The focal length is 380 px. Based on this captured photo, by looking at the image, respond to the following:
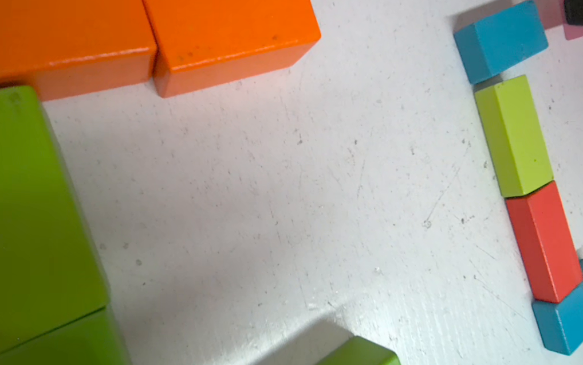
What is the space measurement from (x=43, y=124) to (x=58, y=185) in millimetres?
16

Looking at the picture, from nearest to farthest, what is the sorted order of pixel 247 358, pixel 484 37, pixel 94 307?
pixel 94 307 → pixel 247 358 → pixel 484 37

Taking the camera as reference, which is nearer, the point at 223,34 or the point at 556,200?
the point at 223,34

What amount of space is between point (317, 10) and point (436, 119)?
0.265ft

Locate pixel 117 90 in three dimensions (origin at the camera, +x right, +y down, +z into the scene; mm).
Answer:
(-61, -30, 138)

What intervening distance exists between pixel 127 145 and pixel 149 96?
1.9cm

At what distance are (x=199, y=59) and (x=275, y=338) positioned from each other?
102mm

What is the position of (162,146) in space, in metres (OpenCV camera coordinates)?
(-0.047, -0.012, 0.143)

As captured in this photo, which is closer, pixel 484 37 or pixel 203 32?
pixel 203 32

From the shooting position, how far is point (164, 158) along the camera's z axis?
143mm

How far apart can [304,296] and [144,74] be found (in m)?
0.100

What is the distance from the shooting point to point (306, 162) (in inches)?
6.55

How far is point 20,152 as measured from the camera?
4.02 inches

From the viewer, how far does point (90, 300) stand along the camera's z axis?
105mm

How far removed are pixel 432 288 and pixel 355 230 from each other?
53 millimetres

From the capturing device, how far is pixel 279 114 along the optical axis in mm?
163

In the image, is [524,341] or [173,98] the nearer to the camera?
[173,98]

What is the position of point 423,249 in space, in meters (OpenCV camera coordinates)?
(0.066, 0.031, 0.189)

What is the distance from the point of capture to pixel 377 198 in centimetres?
18.0

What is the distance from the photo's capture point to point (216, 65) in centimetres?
12.7

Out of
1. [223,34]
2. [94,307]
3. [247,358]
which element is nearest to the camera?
[94,307]

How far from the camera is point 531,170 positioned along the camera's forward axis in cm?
20.9

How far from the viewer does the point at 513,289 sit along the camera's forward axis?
8.42 inches
